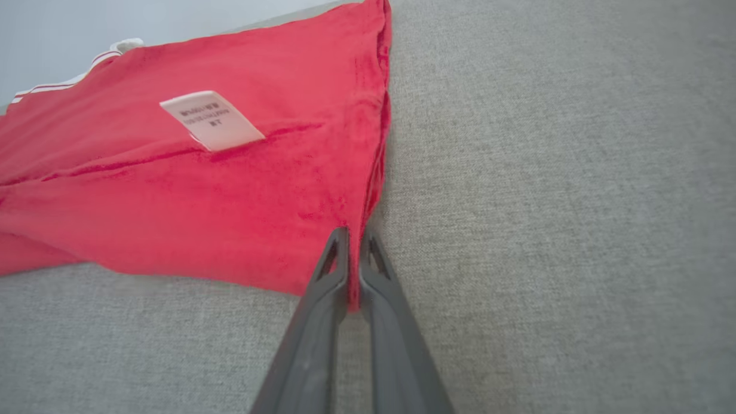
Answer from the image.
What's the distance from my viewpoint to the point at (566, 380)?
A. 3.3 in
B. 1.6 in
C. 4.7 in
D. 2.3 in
A

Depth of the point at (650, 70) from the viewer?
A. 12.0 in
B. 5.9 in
B

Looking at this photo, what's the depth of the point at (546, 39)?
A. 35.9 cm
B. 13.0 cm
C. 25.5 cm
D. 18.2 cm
D

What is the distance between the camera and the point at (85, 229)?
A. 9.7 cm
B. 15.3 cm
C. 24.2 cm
B

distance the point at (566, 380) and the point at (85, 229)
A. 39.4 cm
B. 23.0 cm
B

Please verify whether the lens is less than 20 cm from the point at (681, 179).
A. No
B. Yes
B

